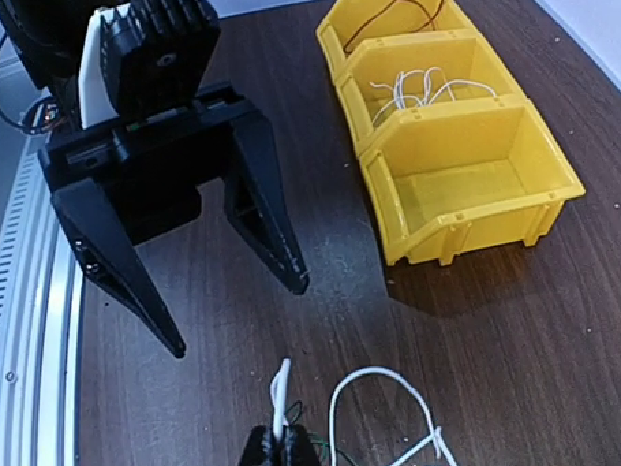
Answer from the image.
point <242, 69> camera distance	597 millimetres
point <478, 338> observed depth	374 millimetres
sensor-to-point <468, 297> distance	395 millimetres
point <307, 368> camera distance	373 millimetres
point <485, 405> distance from lens	341 millimetres
nearest pick (point <565, 97>, point <184, 386>)	point <184, 386>
distance between point <565, 97> and point <485, 405>	405 millimetres
